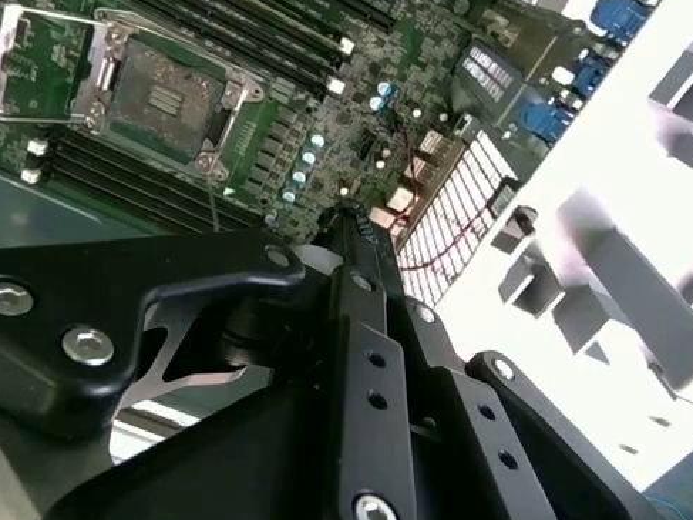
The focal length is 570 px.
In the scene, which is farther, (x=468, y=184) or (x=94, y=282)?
(x=468, y=184)

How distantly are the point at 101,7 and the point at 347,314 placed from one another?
11.27 inches

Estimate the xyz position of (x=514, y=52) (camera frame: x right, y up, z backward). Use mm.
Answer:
(72, 90, -250)

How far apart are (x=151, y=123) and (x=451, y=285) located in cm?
21.7

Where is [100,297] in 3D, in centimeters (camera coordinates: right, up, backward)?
(-3.7, -0.6, -8.2)

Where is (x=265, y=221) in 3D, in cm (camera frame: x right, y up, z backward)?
(-5.3, 2.5, -36.8)

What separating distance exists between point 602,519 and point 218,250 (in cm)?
8.2

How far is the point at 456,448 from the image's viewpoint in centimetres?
8.9

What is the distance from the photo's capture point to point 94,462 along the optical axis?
0.070 meters

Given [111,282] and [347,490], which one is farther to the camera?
[111,282]

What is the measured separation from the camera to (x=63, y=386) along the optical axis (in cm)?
6.6

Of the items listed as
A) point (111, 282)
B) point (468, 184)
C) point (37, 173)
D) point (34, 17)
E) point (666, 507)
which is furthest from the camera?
point (666, 507)

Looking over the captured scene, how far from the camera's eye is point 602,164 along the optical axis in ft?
1.231

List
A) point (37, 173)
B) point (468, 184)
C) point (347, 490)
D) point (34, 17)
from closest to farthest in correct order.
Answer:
point (347, 490), point (468, 184), point (34, 17), point (37, 173)

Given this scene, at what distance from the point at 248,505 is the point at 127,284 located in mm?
40

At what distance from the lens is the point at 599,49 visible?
219 millimetres

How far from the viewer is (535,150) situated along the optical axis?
0.227 meters

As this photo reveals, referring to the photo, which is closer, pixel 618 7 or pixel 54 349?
pixel 54 349

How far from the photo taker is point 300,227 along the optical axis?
37.7cm

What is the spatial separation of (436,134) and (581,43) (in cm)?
11.8

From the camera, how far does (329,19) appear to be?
1.031 ft

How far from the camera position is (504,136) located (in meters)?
0.265

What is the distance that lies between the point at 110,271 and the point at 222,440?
0.112ft
